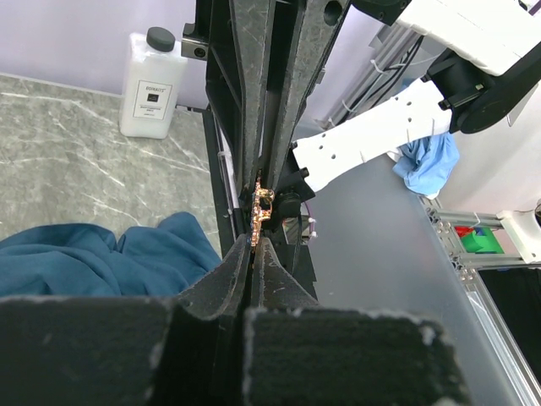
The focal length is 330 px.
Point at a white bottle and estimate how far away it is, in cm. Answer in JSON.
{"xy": [155, 67], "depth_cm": 44.5}
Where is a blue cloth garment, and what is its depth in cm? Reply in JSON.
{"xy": [428, 160], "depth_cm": 77.3}
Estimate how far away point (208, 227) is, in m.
0.514
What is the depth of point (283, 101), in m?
0.133
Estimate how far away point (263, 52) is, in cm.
12.7
